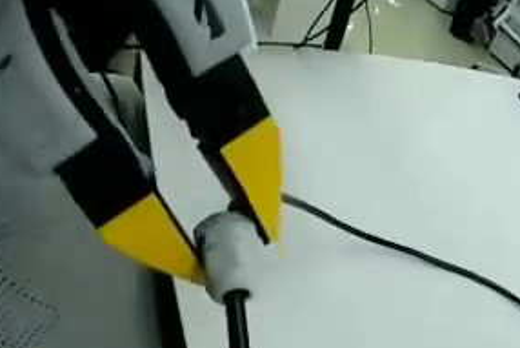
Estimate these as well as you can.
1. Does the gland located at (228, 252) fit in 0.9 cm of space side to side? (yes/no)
no
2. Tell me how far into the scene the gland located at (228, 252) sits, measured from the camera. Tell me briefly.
The range from the camera to the gland located at (228, 252) is 4.7 in.
